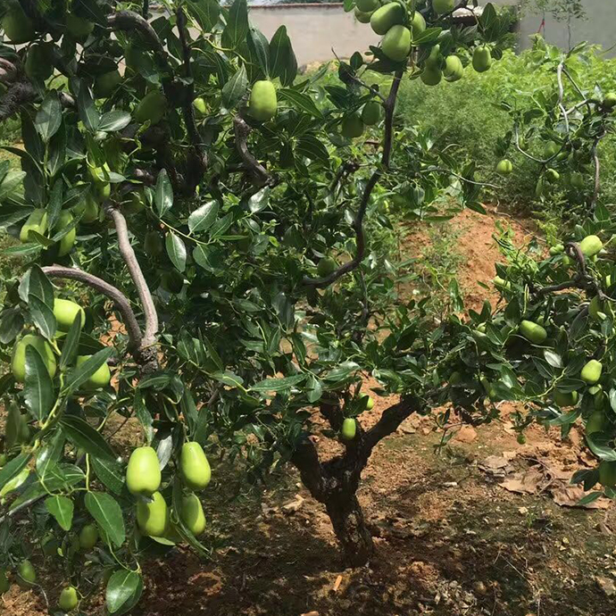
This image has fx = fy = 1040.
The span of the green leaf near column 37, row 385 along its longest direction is 2.3 in.
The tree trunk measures 2.1 in across.
